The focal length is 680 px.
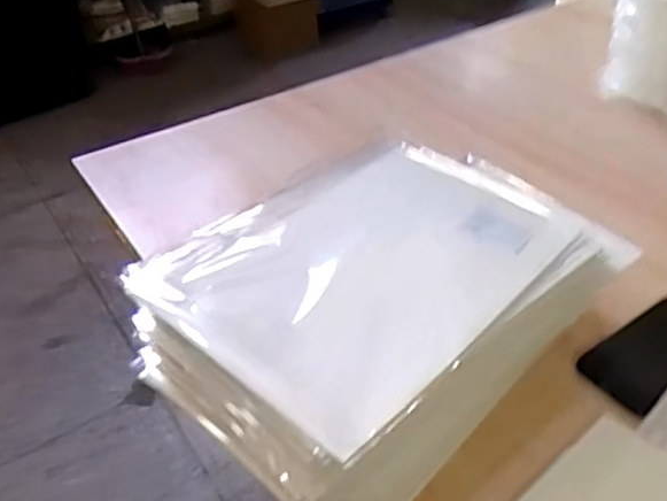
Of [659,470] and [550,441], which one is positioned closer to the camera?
[659,470]

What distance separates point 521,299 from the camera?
0.50m

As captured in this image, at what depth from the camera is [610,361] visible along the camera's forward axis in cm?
59.6

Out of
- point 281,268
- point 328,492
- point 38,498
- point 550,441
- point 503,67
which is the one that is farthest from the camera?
point 38,498

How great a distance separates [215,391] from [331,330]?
0.09m

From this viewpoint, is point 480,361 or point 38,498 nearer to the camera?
point 480,361

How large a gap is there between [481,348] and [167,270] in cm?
24.8

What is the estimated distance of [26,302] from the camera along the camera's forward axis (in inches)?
71.78

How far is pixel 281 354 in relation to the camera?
1.556 feet

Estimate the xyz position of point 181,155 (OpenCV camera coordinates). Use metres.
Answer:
(-0.197, -0.126, 0.934)

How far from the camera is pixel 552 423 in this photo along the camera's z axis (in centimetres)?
60.6

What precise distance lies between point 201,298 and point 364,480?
177 millimetres

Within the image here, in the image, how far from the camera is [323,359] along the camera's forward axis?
472mm

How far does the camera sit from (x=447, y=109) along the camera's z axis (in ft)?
3.13

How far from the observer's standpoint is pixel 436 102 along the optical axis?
3.216 ft

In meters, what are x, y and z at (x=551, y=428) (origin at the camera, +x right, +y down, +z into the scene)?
(0.200, 0.162, 0.605)

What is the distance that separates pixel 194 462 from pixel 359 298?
42.77 inches

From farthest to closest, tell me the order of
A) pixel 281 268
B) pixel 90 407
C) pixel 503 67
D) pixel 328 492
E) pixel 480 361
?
1. pixel 90 407
2. pixel 503 67
3. pixel 281 268
4. pixel 480 361
5. pixel 328 492

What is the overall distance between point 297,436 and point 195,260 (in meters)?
0.19

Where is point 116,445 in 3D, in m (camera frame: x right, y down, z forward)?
(-0.453, 0.413, 1.522)

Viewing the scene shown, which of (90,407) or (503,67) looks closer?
(503,67)

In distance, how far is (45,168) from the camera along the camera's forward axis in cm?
217.9

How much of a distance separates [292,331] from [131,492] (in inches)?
43.93
